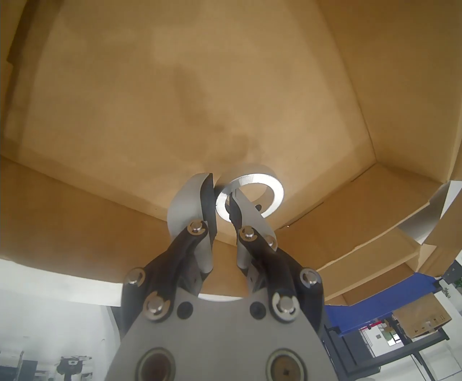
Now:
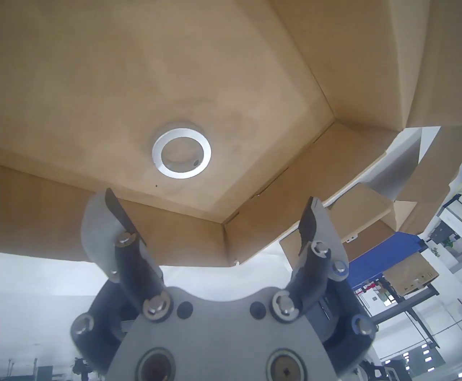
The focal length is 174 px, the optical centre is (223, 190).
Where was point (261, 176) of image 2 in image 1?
[295, 209]
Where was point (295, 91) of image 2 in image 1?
[344, 133]
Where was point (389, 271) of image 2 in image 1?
[399, 310]
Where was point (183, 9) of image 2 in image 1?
[261, 53]
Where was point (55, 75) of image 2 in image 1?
[128, 100]
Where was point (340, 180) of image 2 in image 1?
[380, 224]
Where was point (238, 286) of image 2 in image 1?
hidden
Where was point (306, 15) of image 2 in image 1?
[375, 70]
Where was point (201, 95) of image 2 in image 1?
[258, 131]
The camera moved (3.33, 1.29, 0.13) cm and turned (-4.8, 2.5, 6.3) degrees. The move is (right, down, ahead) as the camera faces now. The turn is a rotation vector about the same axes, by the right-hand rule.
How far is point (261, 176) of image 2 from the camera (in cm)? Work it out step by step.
Match in image 1: (295, 209)
Lens distortion: small
Corrected for the turn = (295, 209) rotated by (4.8, -2.5, -6.3) degrees = (287, 187)
Shift in x = 287 - 261 = 26 px
Pixels from centre = 287 - 223 = 64 px
Depth = (focal length × move right - pixels from centre × move ahead) / shift = (174 × 3.33 - 64 × 0.13) / 26 = (579.42 - 8.32) / 26 = 571.1 / 26 = 22.0 cm
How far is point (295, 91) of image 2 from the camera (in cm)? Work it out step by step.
Match in image 1: (344, 133)
Lens distortion: small
Corrected for the turn = (344, 133) rotated by (4.8, -2.5, -6.3) degrees = (329, 105)
Shift in x = 329 - 295 = 34 px
Pixels from centre = 329 - 223 = 106 px
Depth = (focal length × move right - pixels from centre × move ahead) / shift = (174 × 3.33 - 106 × 0.13) / 34 = (579.42 - 13.78) / 34 = 565.64 / 34 = 16.6 cm
